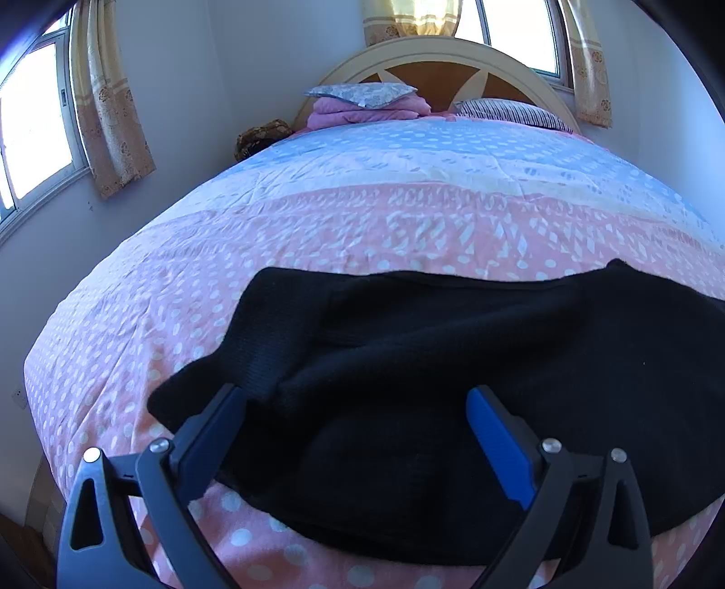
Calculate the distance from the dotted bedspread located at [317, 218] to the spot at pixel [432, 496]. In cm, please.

27.5 cm

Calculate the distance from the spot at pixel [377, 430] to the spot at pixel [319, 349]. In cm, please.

4.6 cm

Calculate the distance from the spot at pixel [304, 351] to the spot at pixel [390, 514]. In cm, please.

8.0 cm

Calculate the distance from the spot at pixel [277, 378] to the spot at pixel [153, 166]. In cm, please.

156.6 cm

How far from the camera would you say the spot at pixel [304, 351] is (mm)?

126 mm

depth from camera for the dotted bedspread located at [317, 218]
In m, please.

0.289 m

